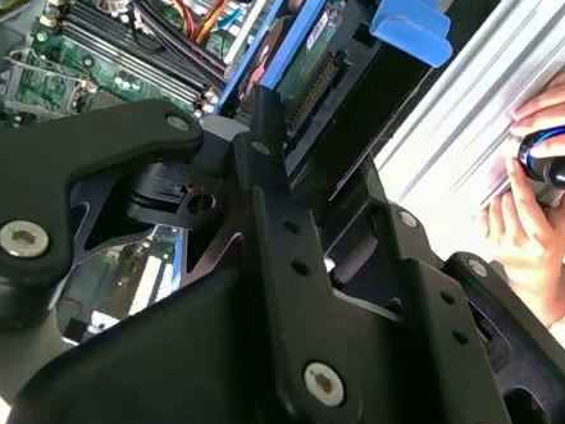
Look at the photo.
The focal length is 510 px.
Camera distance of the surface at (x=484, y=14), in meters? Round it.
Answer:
Roughly 0.25 m.
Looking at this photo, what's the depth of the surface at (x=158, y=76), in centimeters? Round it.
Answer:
43 cm from the camera.
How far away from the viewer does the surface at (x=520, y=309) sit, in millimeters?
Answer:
112 mm.
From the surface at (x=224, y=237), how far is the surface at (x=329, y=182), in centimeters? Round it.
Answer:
roughly 4 cm
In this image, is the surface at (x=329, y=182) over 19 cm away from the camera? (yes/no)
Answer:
no
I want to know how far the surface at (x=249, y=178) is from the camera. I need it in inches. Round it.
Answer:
I'd estimate 4 in.
